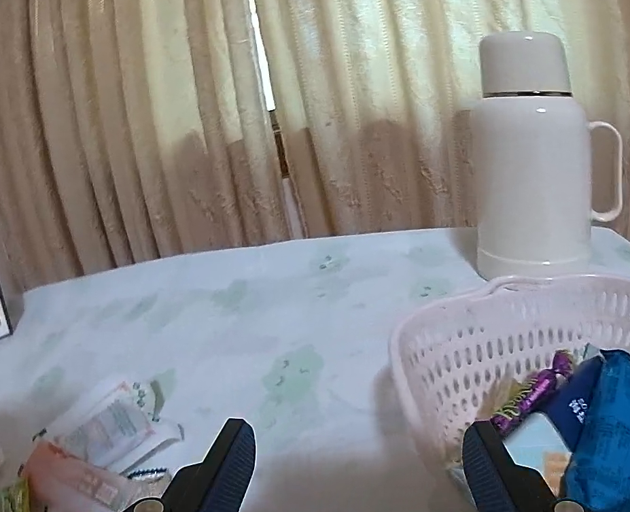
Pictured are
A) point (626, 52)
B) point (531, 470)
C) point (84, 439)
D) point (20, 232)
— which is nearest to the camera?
point (531, 470)

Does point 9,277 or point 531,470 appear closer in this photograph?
point 531,470

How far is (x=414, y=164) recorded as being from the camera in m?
0.930

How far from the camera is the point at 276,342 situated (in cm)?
35.3

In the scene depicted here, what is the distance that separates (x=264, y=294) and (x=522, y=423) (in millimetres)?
341

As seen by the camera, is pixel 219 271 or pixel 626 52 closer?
pixel 219 271

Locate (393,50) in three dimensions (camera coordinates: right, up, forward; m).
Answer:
(0.161, 0.459, 0.836)

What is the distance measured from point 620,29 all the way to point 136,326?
43.57 inches

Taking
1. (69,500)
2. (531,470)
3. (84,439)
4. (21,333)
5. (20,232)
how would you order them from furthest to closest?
(20,232) → (21,333) → (84,439) → (69,500) → (531,470)

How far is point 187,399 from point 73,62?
1.024 m

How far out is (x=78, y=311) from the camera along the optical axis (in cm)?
53.8

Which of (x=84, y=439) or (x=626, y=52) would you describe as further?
(x=626, y=52)

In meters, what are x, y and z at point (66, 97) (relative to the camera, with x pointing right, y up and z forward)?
(-0.673, 0.450, 0.934)

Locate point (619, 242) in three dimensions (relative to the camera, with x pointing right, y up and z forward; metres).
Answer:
(0.373, 0.031, 0.419)

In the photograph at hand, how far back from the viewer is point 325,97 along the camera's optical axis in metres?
0.810

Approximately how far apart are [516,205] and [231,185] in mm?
717

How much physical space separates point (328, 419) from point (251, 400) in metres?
0.063

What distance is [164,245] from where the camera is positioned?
3.297 ft

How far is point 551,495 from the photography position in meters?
0.067

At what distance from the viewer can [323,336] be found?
0.349 m

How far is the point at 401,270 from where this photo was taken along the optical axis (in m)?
0.450

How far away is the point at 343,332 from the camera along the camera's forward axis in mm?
348

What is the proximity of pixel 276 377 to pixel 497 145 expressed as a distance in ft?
0.900
